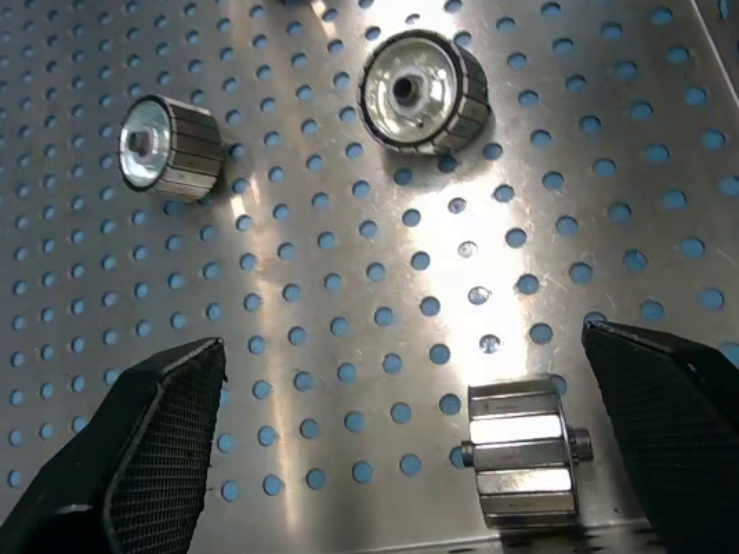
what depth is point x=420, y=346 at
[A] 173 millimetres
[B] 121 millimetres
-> [A]
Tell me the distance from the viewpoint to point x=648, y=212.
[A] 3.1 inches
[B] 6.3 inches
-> [B]
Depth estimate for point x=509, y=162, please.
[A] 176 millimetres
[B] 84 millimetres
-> [A]
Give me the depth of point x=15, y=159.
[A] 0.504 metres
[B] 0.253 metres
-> [B]
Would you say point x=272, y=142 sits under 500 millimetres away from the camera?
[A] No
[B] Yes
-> [B]
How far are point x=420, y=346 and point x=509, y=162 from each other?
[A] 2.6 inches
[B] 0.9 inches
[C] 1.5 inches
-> [A]
